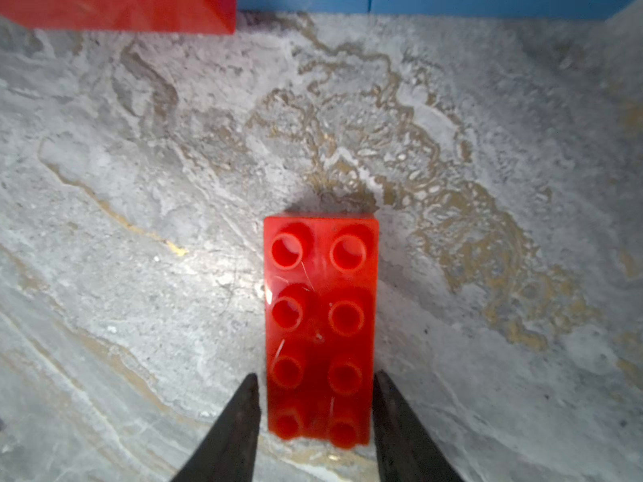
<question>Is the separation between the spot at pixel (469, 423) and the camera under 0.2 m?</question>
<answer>yes</answer>
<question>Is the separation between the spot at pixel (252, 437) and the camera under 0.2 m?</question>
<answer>yes</answer>
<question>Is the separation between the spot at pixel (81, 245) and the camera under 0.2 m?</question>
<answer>yes</answer>
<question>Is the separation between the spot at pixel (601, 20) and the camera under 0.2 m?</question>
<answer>yes</answer>
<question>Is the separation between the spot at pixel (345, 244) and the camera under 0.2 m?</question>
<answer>yes</answer>
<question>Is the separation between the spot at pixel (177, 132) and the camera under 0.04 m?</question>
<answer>no</answer>
